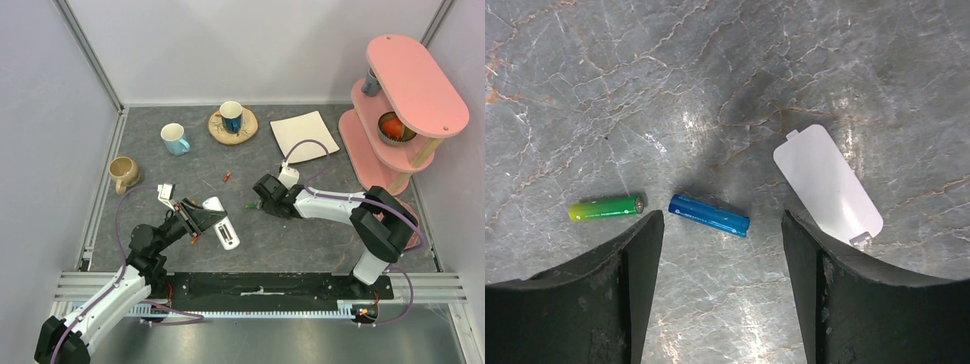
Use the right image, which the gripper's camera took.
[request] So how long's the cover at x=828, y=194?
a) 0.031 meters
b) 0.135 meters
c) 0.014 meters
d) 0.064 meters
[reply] d
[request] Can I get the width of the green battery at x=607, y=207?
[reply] 0.011 meters
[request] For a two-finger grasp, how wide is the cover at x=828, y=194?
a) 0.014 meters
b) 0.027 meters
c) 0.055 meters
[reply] b
